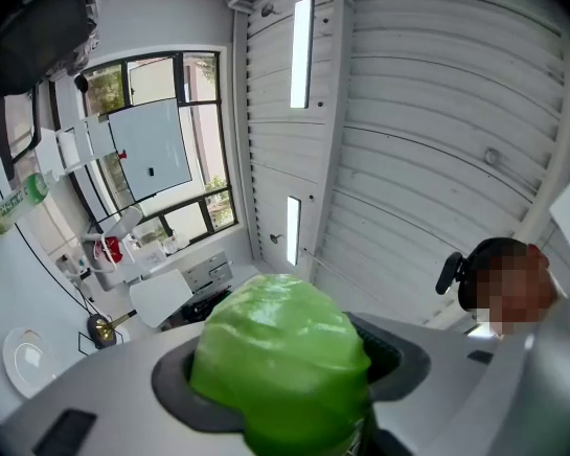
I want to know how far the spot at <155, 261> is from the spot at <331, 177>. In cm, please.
287.3
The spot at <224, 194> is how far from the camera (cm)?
329.8
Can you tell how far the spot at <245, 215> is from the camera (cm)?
362.0
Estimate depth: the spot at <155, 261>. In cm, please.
211.9
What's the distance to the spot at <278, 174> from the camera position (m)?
2.490
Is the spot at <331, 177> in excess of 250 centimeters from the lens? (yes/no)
no
